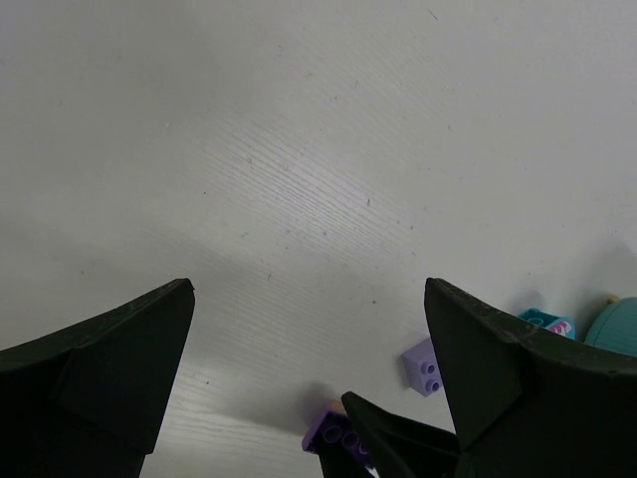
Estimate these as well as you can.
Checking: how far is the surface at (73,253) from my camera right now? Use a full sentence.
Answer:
The surface at (73,253) sits 0.199 metres from the camera.
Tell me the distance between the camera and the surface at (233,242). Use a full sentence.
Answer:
The surface at (233,242) has a depth from the camera of 0.236 metres.
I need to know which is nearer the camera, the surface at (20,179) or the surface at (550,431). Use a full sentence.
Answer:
In the depth comparison of the surface at (20,179) and the surface at (550,431), the closer one is the surface at (550,431).
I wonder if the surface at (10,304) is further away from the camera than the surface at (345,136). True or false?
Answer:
false
